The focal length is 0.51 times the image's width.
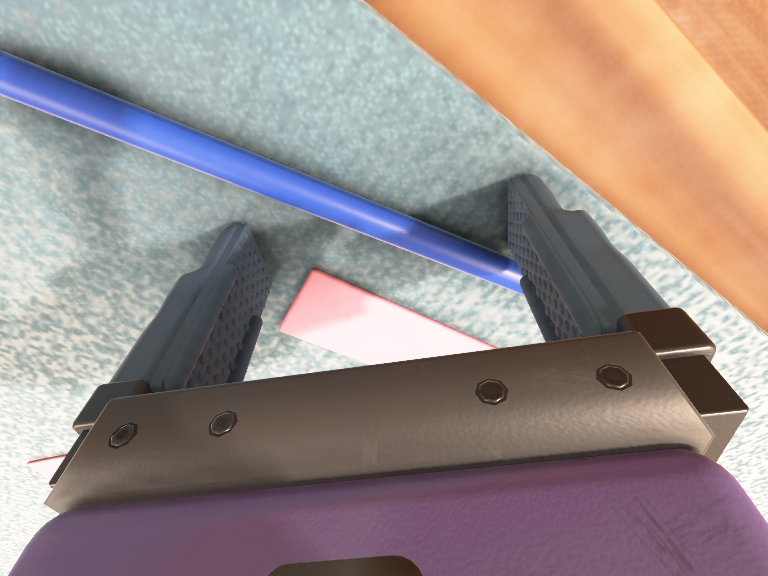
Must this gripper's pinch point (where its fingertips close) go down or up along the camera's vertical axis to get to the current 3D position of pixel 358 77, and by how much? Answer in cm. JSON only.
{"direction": "up", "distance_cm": 4.2}

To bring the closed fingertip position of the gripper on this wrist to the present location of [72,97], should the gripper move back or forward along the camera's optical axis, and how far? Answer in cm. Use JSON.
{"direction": "back", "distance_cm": 3.7}

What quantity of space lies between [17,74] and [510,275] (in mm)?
164

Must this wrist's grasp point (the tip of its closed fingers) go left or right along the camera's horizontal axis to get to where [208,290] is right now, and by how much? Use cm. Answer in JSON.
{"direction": "left", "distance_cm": 5.0}

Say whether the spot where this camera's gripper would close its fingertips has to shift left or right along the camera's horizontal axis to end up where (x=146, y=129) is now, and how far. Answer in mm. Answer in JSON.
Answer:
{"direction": "left", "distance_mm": 70}

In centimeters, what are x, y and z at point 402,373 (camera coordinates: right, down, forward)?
(0.3, 1.4, 6.7)

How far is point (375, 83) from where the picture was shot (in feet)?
0.40

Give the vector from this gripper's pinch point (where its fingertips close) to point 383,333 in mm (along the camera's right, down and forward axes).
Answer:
(1, 41, 30)

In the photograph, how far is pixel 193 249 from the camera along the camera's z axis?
15.8cm

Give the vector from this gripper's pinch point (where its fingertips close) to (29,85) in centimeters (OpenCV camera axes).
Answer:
(-9.8, -3.6, -4.0)

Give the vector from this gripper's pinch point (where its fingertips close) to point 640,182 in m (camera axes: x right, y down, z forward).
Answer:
(0.101, -0.020, 0.003)

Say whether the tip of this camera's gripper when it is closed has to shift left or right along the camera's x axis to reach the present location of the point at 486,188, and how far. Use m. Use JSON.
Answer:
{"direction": "right", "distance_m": 0.038}

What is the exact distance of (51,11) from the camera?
110 mm

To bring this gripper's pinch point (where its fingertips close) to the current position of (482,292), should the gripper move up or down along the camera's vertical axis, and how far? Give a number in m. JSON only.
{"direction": "down", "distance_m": 0.022}

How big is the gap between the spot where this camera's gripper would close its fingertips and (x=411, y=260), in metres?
0.02

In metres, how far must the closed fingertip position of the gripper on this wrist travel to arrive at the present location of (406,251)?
0.01

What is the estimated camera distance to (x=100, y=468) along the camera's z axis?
0.206ft

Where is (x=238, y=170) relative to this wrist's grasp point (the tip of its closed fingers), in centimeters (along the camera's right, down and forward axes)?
(-4.5, -1.7, -2.6)
